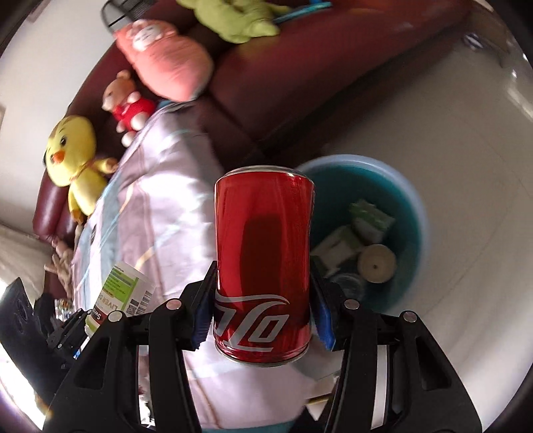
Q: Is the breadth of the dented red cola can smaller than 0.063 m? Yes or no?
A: Yes.
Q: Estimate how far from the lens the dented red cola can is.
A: Estimated at 0.084 m.
